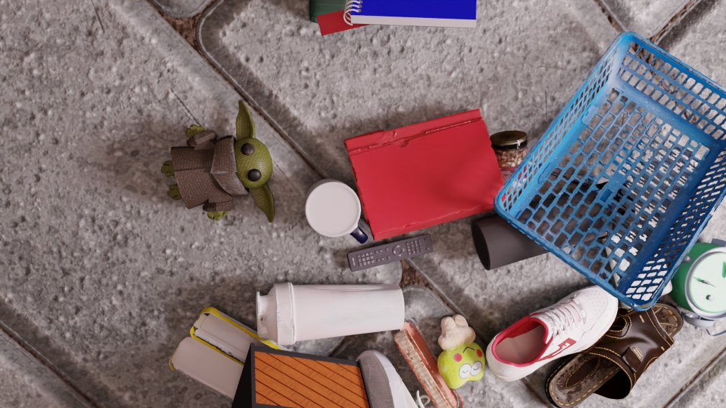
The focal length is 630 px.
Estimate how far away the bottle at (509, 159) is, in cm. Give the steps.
Opposite edges: (505, 130), (505, 181)
Physical span across the line of sight ≈ 7.9 cm
Span in pixels = 181 - 130 = 51 px
Distance from the camera = focal length * physical span / span in pixels = 630 * 7.9 / 51 = 97.6 cm
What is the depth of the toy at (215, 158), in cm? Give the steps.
Opposite edges: (189, 127), (271, 222)
Physical span across the line of sight ≈ 18.2 cm
Span in pixels = sqrt((271 - 189)^2 + (222 - 127)^2) = 125 px
Distance from the camera = focal length * physical span / span in pixels = 630 * 18.2 / 125 = 91.7 cm
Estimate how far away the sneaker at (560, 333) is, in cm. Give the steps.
Opposite edges: (488, 366), (618, 301)
Physical span across the line of sight ≈ 23.0 cm
Span in pixels = sqrt((618 - 488)^2 + (366 - 301)^2) = 145 px
Distance from the camera = focal length * physical span / span in pixels = 630 * 23.0 / 145 = 99.9 cm
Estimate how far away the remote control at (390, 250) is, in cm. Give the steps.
Opposite edges: (348, 263), (432, 242)
Physical span across the line of sight ≈ 13.7 cm
Span in pixels = sqrt((432 - 348)^2 + (263 - 242)^2) = 87 px
Distance from the camera = focal length * physical span / span in pixels = 630 * 13.7 / 87 = 99.2 cm
